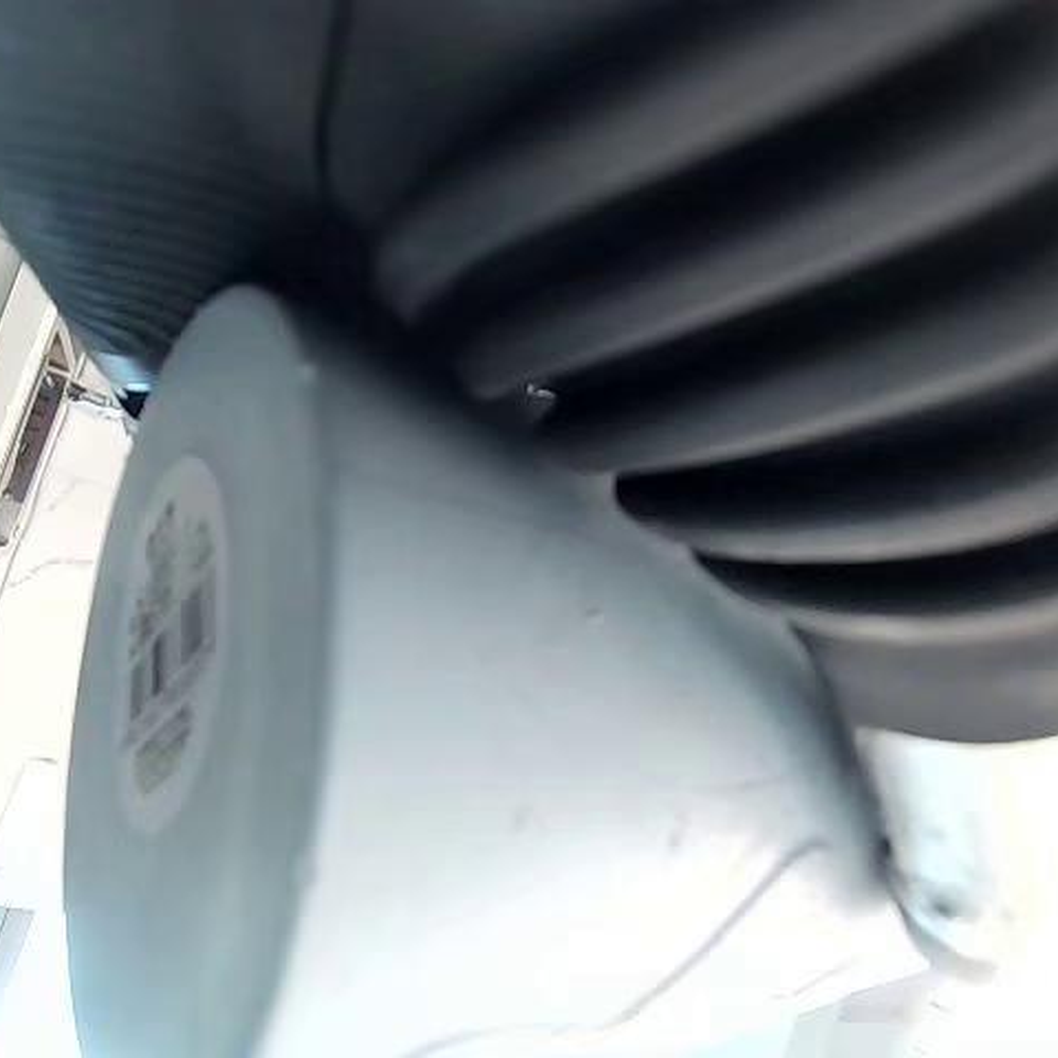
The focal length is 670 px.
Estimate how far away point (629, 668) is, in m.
0.067
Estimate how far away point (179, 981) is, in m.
0.062
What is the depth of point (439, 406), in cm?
6.7
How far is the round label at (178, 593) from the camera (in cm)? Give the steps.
Real size ~ 4.1 cm
Opposite edges: (158, 831), (190, 457)
Size in the image = sqrt((190 - 158)**2 + (831 - 457)**2) = 375 px
Depth = focal length * real size / size in the image = 670 * 4.1 / 375 = 7.3 cm
